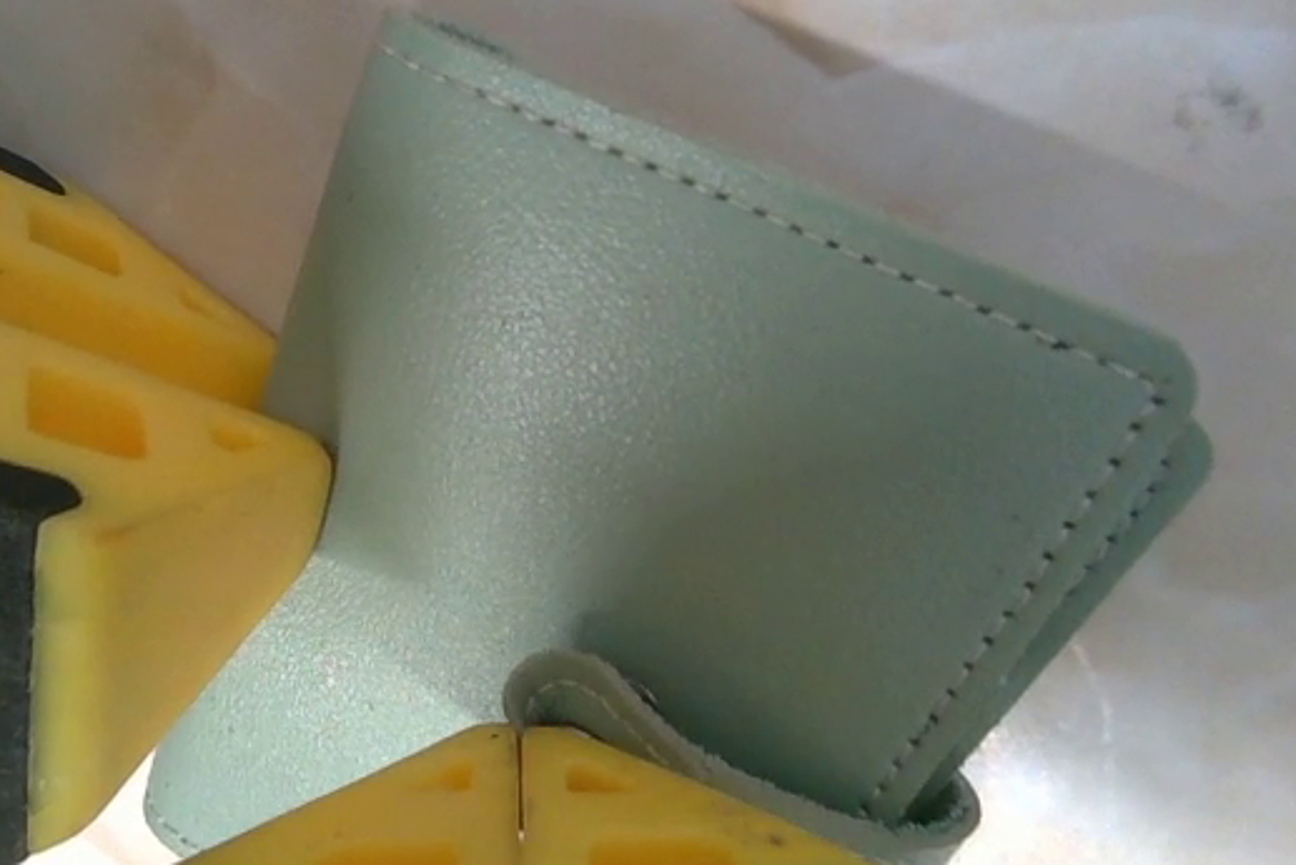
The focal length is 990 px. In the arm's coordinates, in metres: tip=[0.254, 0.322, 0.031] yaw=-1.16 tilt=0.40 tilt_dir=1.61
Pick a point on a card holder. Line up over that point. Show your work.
Card holder: pixel (720, 397)
Going straight down, the gripper lands at: (595, 660)
Error right in the picture ~ 0.015 m
Error up in the picture ~ 0.038 m
Picture right, in the arm's axes = (cos(yaw), sin(yaw)) = (cos(-1.16), sin(-1.16)) = (0.399, -0.917)
Picture up, in the arm's axes = (-sin(yaw), cos(yaw)) = (0.917, 0.399)
Move = error right * picture right + error up * picture up = 0.015 * (0.399, -0.917) + 0.038 * (0.917, 0.399) = (0.041, 0.001) m
Goal = tip + move = (0.254, 0.322) + (0.041, 0.001) = (0.295, 0.323) m
Distance to move = sqrt(0.041**2 + 0.001**2) = 0.041 m
Lined up to begin with (within 0.02 m)? 0.041 >= 0.02, so no
